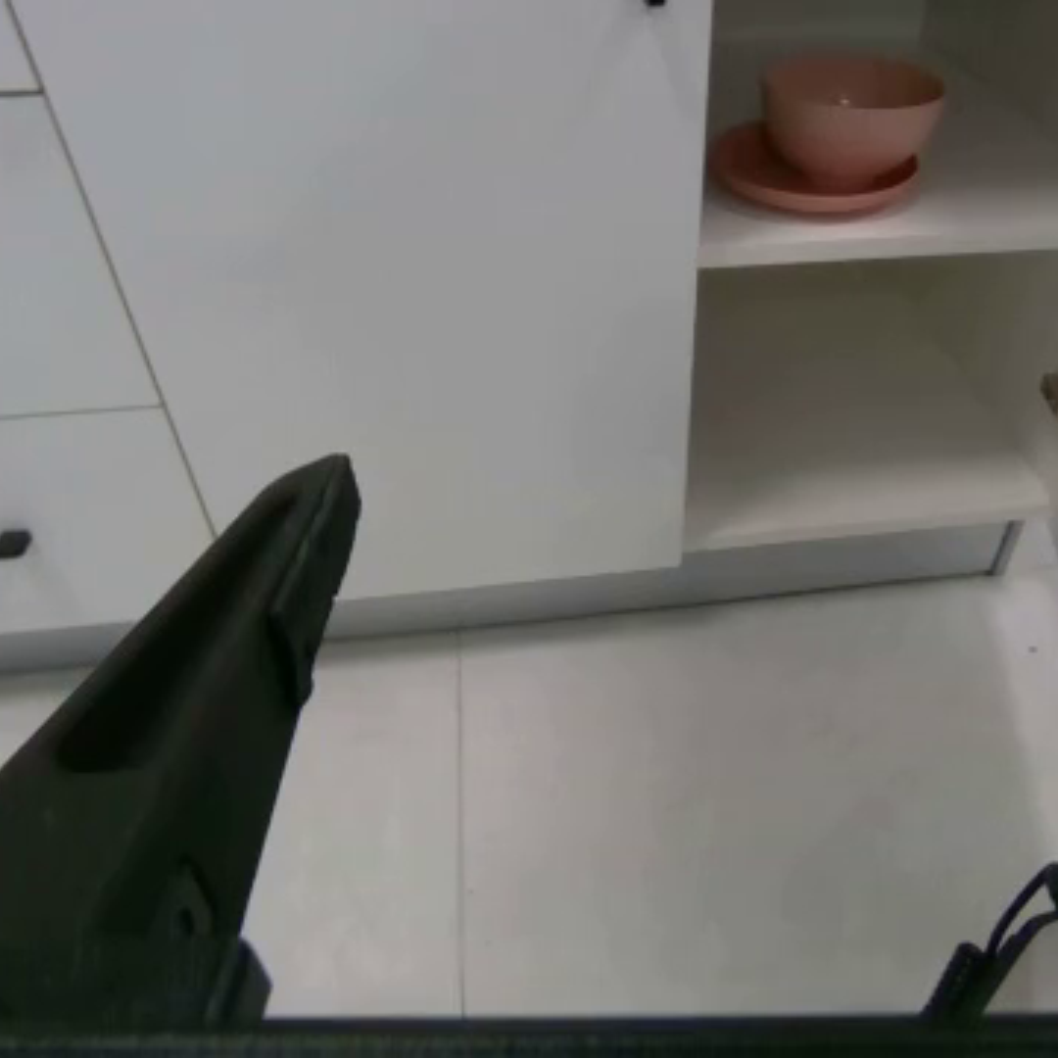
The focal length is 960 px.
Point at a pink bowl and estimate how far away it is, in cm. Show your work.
Location: (847, 130)
Opposite edges: (765, 121), (936, 121)
Apparent size = 936 - 765 = 171 px
Actual size ≈ 12.7 cm
Distance = focal length × actual size / apparent size = 960 × 12.7 / 171 = 71.3 cm
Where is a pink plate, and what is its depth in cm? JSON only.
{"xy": [756, 174], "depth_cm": 74.5}
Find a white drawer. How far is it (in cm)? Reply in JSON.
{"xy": [69, 480], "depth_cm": 70.3}
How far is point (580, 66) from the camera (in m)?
0.59
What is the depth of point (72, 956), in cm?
6.5
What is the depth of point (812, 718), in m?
0.87
